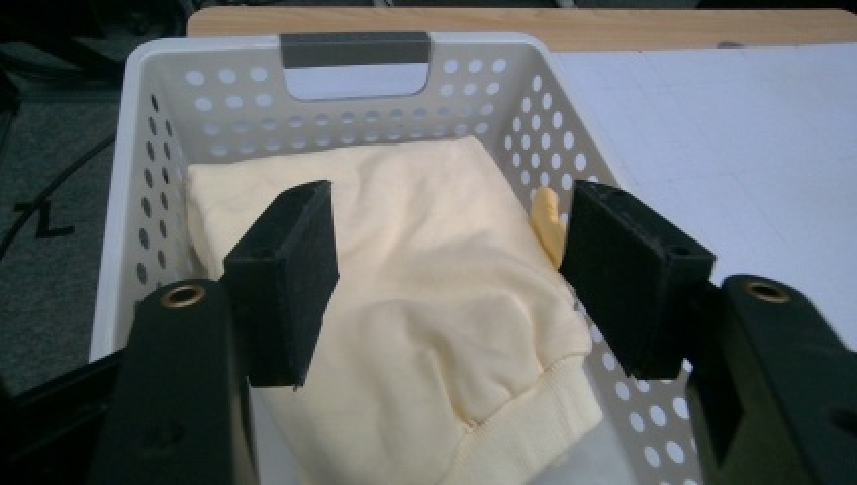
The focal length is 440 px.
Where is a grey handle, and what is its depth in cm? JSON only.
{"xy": [378, 47], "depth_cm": 22.8}
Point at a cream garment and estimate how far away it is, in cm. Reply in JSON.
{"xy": [445, 399], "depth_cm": 16.4}
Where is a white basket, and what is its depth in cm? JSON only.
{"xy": [213, 108], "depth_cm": 22.8}
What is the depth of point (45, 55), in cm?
111.8
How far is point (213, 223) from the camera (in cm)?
18.9
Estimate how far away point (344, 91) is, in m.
0.320
